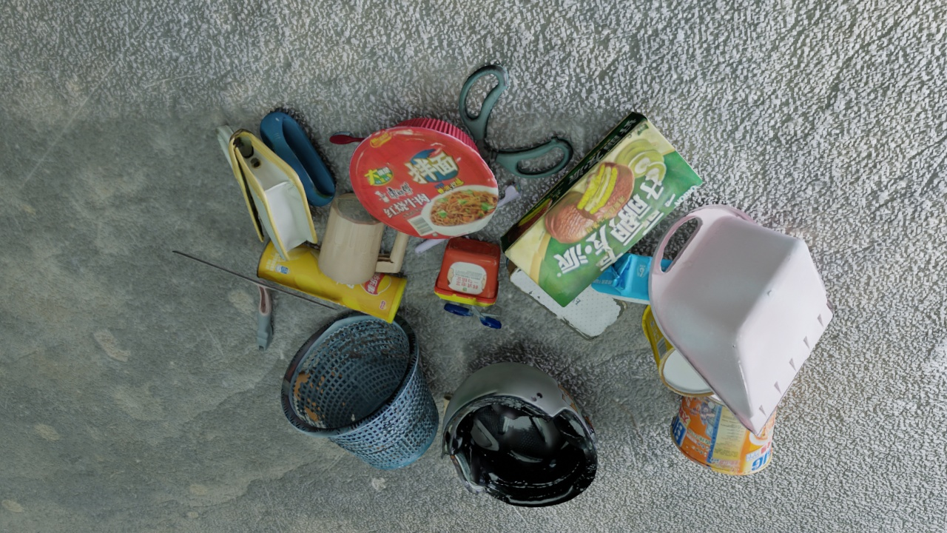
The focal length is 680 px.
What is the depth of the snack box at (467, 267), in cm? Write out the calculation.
Edge pixels: (466, 237), (466, 304)
Real size across the line of sight ≈ 9.6 cm
Size in pixels = 304 - 237 = 67 px
Depth = focal length · real size / size in pixels = 680 · 9.6 / 67 = 97.4 cm
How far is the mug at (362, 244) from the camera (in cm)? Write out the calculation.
Edge pixels: (355, 195), (333, 280)
Real size across the line of sight ≈ 12.6 cm
Size in pixels = √((355 - 333)² + (280 - 195)²) = 88 px
Depth = focal length · real size / size in pixels = 680 · 12.6 / 88 = 97.4 cm
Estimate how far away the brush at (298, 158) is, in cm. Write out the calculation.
Edge pixels: (267, 114), (331, 200)
Real size across the line of sight ≈ 14.4 cm
Size in pixels = √((331 - 267)² + (200 - 114)²) = 107 px
Depth = focal length · real size / size in pixels = 680 · 14.4 / 107 = 91.5 cm
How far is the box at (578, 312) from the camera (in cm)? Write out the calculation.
Edge pixels: (507, 265), (617, 319)
Real size across the line of sight ≈ 17.4 cm
Size in pixels = √((617 - 507)² + (319 - 265)²) = 123 px
Depth = focal length · real size / size in pixels = 680 · 17.4 / 123 = 96.2 cm
